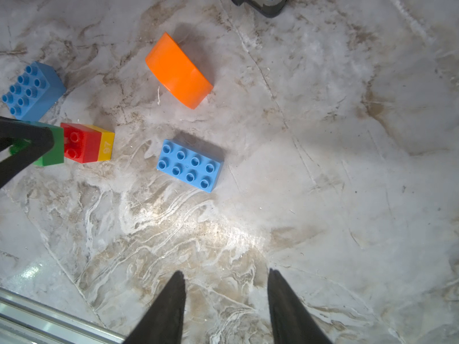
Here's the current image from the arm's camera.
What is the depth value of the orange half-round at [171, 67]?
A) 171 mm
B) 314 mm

A

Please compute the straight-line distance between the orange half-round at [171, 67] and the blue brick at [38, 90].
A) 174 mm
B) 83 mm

A

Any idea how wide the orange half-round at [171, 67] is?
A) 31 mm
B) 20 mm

A

